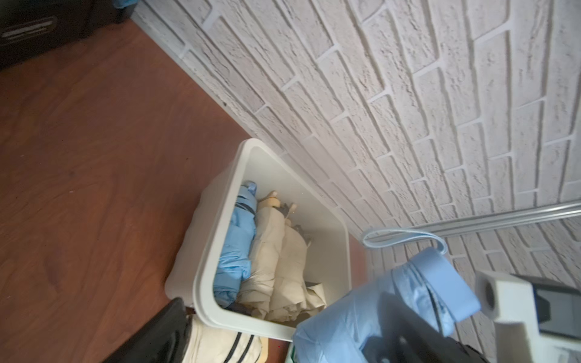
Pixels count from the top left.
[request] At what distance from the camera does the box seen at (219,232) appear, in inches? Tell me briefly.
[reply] It's 7.9 inches away.
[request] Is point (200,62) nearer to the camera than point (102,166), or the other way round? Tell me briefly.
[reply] That would be point (102,166).
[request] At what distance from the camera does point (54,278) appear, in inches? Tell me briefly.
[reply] I'd estimate 8.2 inches.
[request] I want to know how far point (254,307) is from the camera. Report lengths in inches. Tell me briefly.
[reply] Roughly 11.0 inches from the viewpoint.
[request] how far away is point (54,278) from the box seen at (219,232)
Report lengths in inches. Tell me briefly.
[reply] Looks like 7.1 inches.
